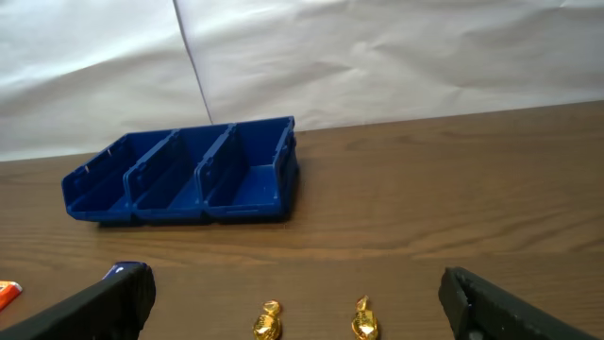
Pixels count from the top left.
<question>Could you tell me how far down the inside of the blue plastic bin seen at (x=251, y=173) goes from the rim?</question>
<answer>0.078 metres.</answer>
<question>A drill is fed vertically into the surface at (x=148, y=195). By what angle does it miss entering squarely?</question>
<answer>83 deg.</answer>
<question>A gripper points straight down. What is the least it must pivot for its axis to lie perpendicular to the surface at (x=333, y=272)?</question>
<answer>0 deg.</answer>
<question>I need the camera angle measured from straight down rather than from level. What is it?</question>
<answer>60 deg.</answer>
